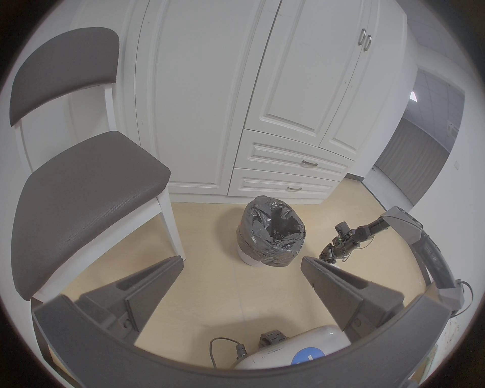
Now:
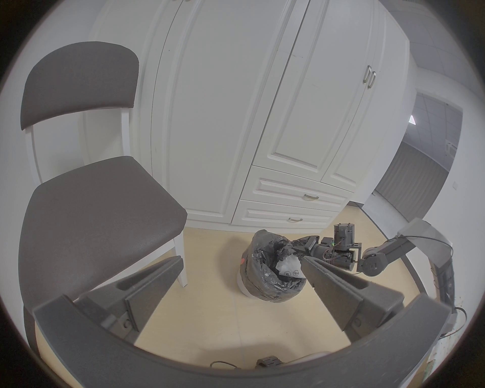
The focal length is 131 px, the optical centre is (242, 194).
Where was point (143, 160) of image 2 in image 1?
[131, 135]
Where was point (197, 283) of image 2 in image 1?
[195, 257]
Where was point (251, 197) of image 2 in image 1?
[246, 164]
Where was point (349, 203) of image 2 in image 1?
[349, 175]
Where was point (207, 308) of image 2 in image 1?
[207, 282]
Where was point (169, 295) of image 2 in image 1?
hidden
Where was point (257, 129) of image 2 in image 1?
[246, 89]
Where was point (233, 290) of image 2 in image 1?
[233, 262]
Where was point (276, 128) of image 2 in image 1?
[267, 88]
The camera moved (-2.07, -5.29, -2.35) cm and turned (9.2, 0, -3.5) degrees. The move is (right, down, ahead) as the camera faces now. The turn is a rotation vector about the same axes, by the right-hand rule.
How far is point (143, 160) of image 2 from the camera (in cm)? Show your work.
In image 1: (131, 135)
Lens distortion: too large to triangulate
Depth by eye ≈ 43.6 cm
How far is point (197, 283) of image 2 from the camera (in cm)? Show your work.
In image 1: (195, 257)
Lens distortion: too large to triangulate
Depth by eye ≈ 48.7 cm
